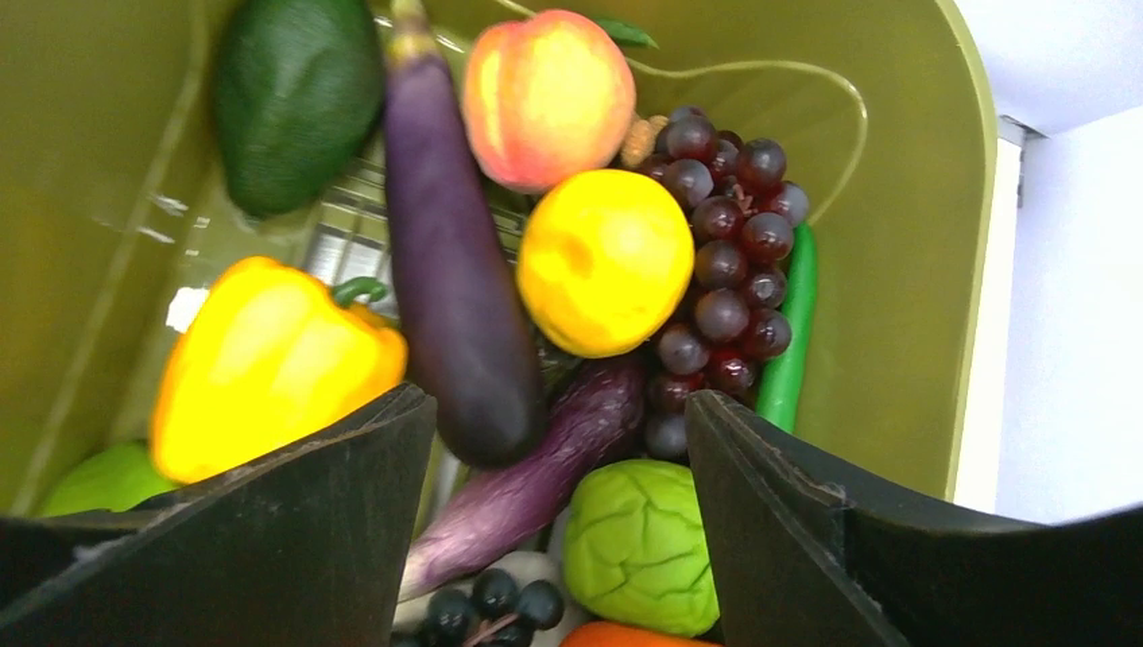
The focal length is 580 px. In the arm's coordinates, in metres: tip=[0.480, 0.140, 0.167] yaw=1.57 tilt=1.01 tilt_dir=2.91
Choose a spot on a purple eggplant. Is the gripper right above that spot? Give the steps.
Purple eggplant: pixel (473, 364)
Going straight down, the gripper lands at: (486, 386)
Gap right in the picture ~ -0.005 m
Gap up in the picture ~ 0.008 m
Picture right, in the arm's axes = (cos(yaw), sin(yaw)) = (cos(1.57), sin(1.57)) = (0.001, 1.000)
Picture up, in the arm's axes = (-sin(yaw), cos(yaw)) = (-1.000, 0.001)
Move = gap right * picture right + gap up * picture up = -0.005 * (0.001, 1.000) + 0.008 * (-1.000, 0.001) = (-0.008, -0.005) m
Target = tip + move = (0.480, 0.140) + (-0.008, -0.005) = (0.472, 0.135) m
Length of the move = sqrt((-0.008)**2 + (-0.005)**2) = 0.009 m
Lined up (within 0.02 m)? 0.009 < 0.02, so yes
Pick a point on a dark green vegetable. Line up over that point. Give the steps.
Dark green vegetable: pixel (783, 371)
Going straight down, the gripper lands at: (486, 386)
Gap right in the picture ~ 0.117 m
Gap up in the picture ~ 0.007 m
Picture right, in the arm's axes = (cos(yaw), sin(yaw)) = (cos(1.57), sin(1.57)) = (0.001, 1.000)
Picture up, in the arm's axes = (-sin(yaw), cos(yaw)) = (-1.000, 0.001)
Move = gap right * picture right + gap up * picture up = 0.117 * (0.001, 1.000) + 0.007 * (-1.000, 0.001) = (-0.007, 0.117) m
Target = tip + move = (0.480, 0.140) + (-0.007, 0.117) = (0.473, 0.257) m
Length of the move = sqrt((-0.007)**2 + 0.117**2) = 0.117 m
Lined up before moving (within 0.02 m)? 0.117 >= 0.02, so no
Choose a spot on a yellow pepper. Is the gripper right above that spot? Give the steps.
Yellow pepper: pixel (287, 356)
Going straight down, the gripper lands at: (486, 386)
Gap right in the picture ~ -0.069 m
Gap up in the picture ~ 0.010 m
Picture right, in the arm's axes = (cos(yaw), sin(yaw)) = (cos(1.57), sin(1.57)) = (0.001, 1.000)
Picture up, in the arm's axes = (-sin(yaw), cos(yaw)) = (-1.000, 0.001)
Move = gap right * picture right + gap up * picture up = -0.069 * (0.001, 1.000) + 0.010 * (-1.000, 0.001) = (-0.010, -0.069) m
Target = tip + move = (0.480, 0.140) + (-0.010, -0.069) = (0.470, 0.071) m
Length of the move = sqrt((-0.010)**2 + (-0.069)**2) = 0.070 m
Lined up (within 0.02 m)? 0.070 >= 0.02, so no
